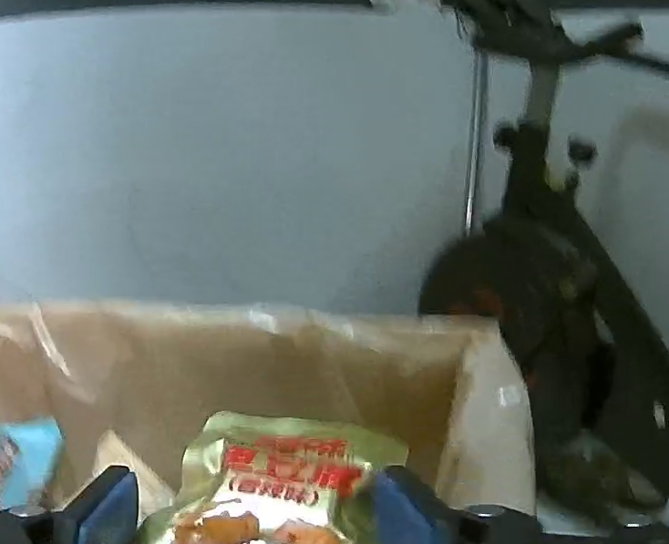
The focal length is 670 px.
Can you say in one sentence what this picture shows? It shows a green-gold food packet with red lettering in front of my gripper, inside an open brown box, with an exercise bike in the background.
How much distance separates the camera from the gold snack packet at [260, 531]? I'd say 0.12 meters.
Who is nearer to the camera, the surface at [443, 89] or the surface at [233, 300]? The surface at [233, 300], by the look of it.
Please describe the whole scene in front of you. I'm looking into an open brown box, with my gripper's fingers on either side of a shiny green-gold packet with red lettering. Part of a light blue item is at the left edge. Behind the box are a plain pale grey surface and a dark exercise bike on the right.
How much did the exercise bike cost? I can't tell its price from a photo.
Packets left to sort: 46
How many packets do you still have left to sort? 46 packets.
